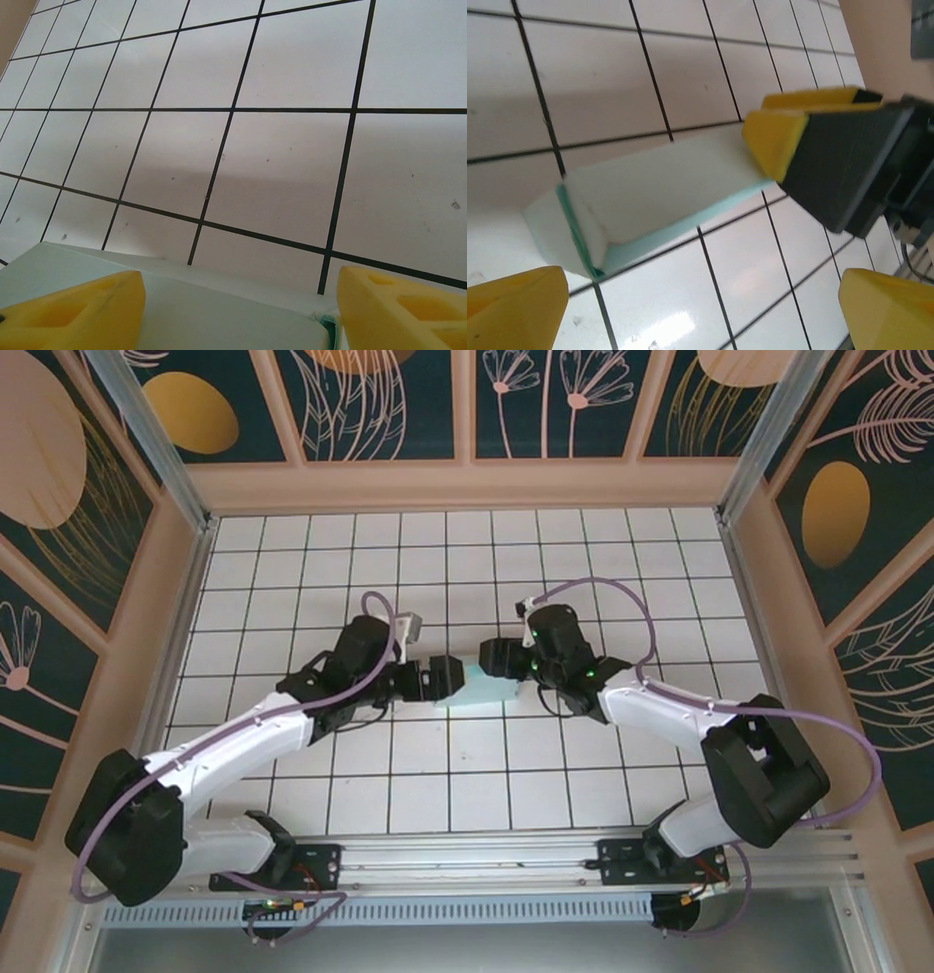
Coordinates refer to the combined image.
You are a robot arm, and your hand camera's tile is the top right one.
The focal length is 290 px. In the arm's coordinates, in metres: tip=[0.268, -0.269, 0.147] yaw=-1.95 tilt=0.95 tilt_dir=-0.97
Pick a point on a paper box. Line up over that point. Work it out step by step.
Paper box: pixel (656, 196)
Going straight down, the gripper lands at: (579, 269)
Offset right in the image ~ -0.009 m, ignoring height (the point only appears right of the landing spot because of the viewpoint)
Offset up in the image ~ 0.030 m
Image right, in the arm's axes = (cos(yaw), sin(yaw)) = (cos(-1.95), sin(-1.95)) = (-0.370, -0.929)
Image up, in the arm's axes = (-sin(yaw), cos(yaw)) = (0.929, -0.370)
Move = offset right * image right + offset up * image up = -0.009 * (-0.370, -0.929) + 0.030 * (0.929, -0.370) = (0.031, -0.003) m
Target = tip + move = (0.268, -0.269) + (0.031, -0.003) = (0.299, -0.272) m
Distance to move = sqrt(0.031**2 + (-0.003)**2) = 0.031 m
Already lined up (within 0.02 m)? 0.031 >= 0.02, so no
